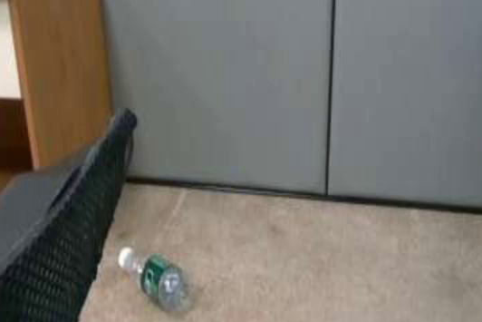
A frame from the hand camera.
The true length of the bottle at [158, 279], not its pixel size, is 6.1 in.
